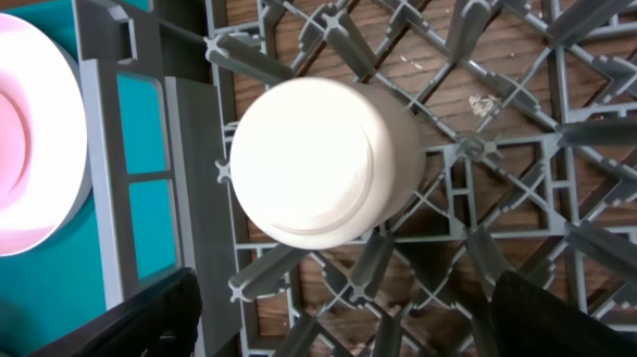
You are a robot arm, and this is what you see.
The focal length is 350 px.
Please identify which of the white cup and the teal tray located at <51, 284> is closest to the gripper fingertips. The white cup.
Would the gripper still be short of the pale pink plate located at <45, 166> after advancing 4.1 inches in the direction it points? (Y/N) Y.
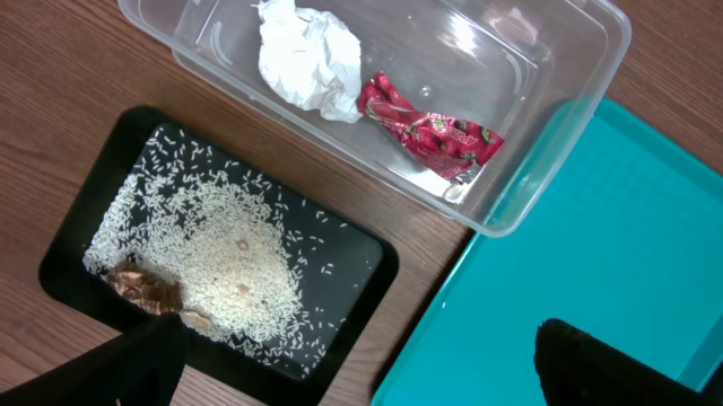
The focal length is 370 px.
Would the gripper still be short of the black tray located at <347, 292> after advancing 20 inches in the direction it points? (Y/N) N.
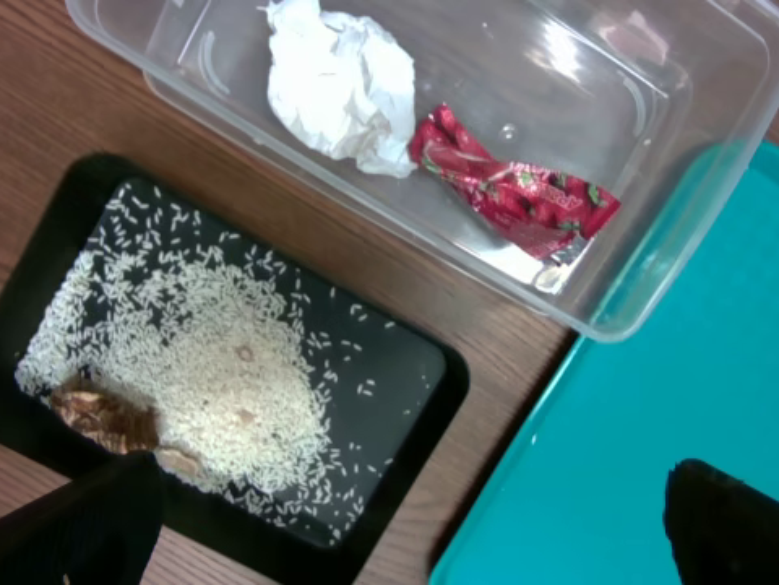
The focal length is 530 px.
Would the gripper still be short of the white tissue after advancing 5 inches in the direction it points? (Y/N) Y.
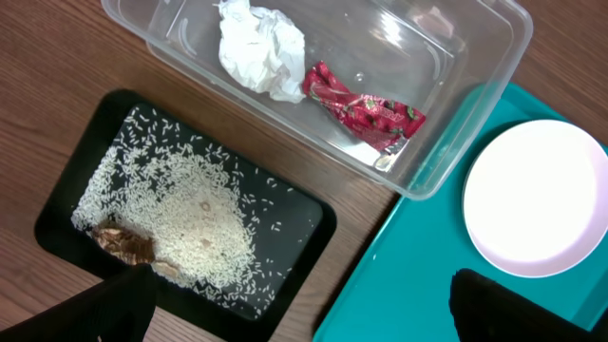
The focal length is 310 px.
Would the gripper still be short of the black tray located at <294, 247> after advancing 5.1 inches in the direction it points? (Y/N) Y.
